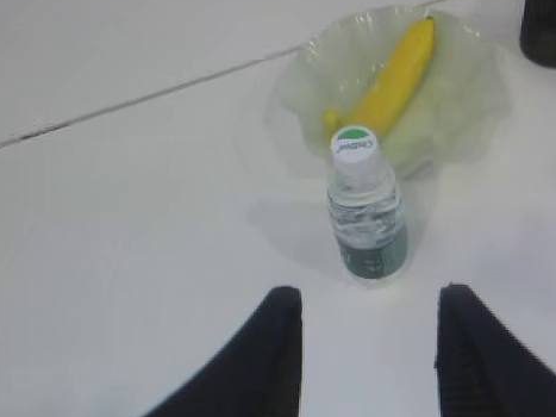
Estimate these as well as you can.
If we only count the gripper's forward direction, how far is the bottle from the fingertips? 27.2 cm
